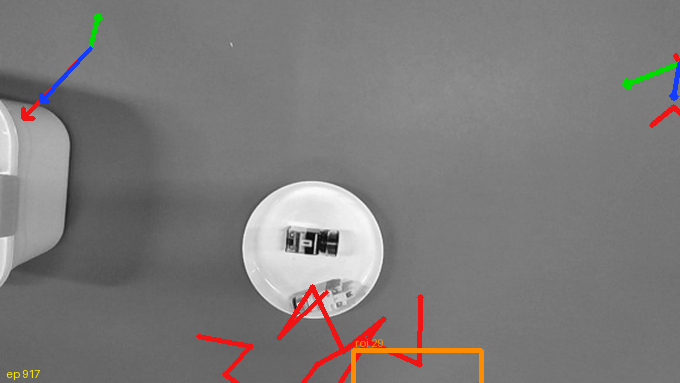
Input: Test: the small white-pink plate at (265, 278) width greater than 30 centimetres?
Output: No
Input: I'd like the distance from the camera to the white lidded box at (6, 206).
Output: 46.7 centimetres
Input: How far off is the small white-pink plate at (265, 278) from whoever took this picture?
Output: 62.5 centimetres
